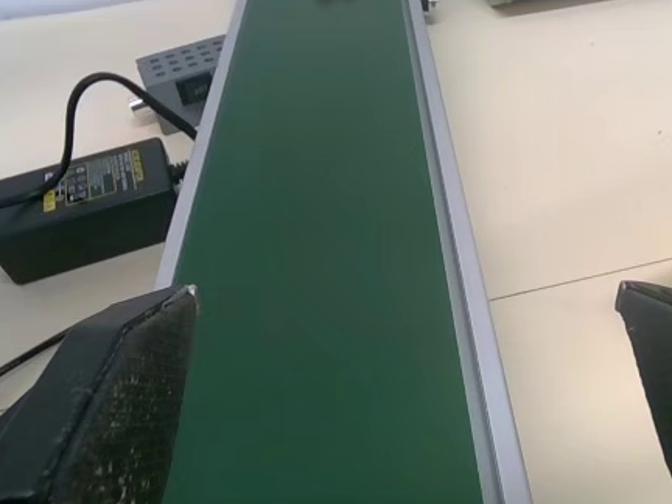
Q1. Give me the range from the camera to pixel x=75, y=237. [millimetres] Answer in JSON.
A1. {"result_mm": 306}

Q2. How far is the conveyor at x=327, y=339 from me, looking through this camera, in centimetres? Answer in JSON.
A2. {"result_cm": 16.3}

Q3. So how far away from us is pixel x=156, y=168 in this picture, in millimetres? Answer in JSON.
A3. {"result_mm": 320}

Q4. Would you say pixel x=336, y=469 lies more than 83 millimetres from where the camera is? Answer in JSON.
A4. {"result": true}

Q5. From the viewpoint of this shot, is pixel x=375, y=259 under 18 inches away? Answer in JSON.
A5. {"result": true}

